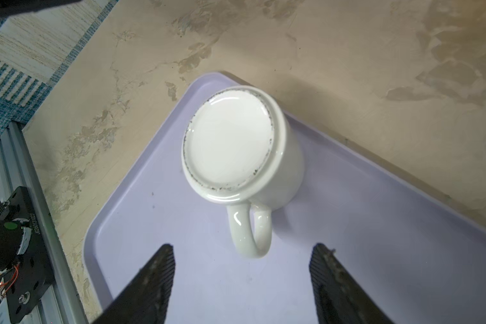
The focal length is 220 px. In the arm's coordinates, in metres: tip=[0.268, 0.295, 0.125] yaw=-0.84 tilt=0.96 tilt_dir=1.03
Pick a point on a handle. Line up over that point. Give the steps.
Handle: pixel (253, 245)
Where the gripper would land: (290, 250)
Error right in the picture ≈ -0.012 m
Error up in the picture ≈ 0.004 m
Picture right, in the arm's axes = (cos(yaw), sin(yaw)) = (cos(-0.84), sin(-0.84)) = (0.667, -0.745)
Picture up, in the arm's axes = (-sin(yaw), cos(yaw)) = (0.745, 0.667)
Move = error right × picture right + error up × picture up = -0.012 × (0.667, -0.745) + 0.004 × (0.745, 0.667) = (-0.005, 0.012) m
Goal = tip + move = (0.268, 0.295) + (-0.005, 0.012) = (0.263, 0.307) m
Length of the move = √((-0.005)² + 0.012²) = 0.013 m
Lined up before moving (within 0.02 m)? 0.013 < 0.02, so yes
